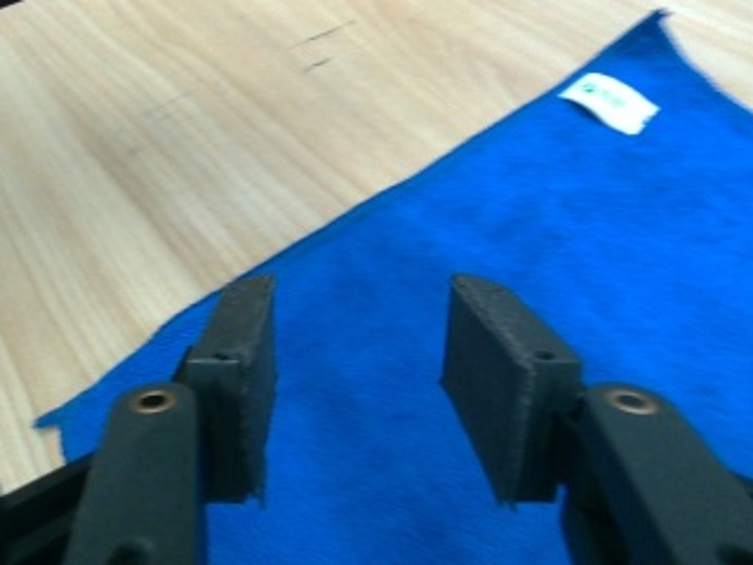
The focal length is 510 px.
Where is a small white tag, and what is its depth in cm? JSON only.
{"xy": [622, 109], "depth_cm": 22.6}
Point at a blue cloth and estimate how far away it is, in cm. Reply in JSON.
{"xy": [648, 231], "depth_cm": 19.0}
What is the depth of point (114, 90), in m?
0.255
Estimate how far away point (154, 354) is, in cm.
17.3
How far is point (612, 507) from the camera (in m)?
0.056
